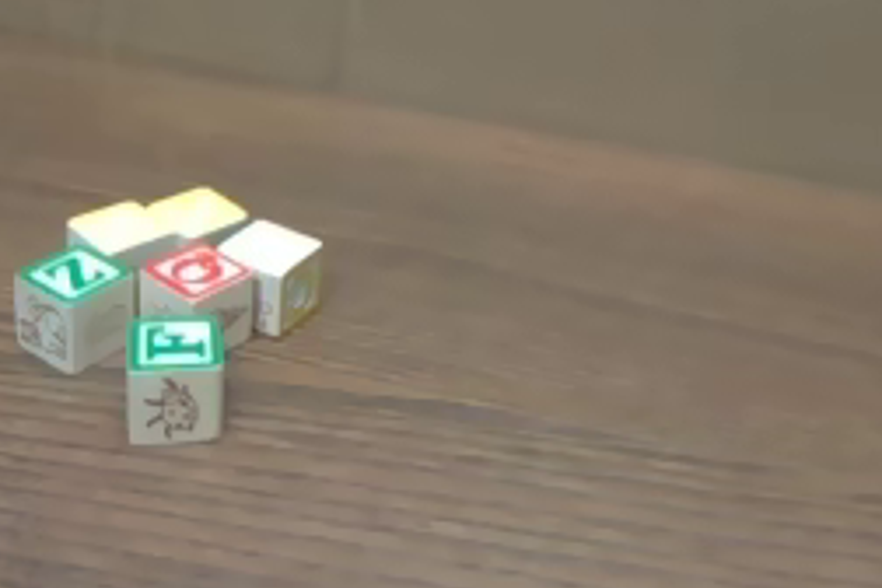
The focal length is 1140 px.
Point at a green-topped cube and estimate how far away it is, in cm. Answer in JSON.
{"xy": [176, 362], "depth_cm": 37.0}
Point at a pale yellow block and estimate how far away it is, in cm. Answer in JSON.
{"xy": [197, 211], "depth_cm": 46.2}
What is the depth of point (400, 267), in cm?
50.2
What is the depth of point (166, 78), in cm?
66.1
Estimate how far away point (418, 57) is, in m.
0.660
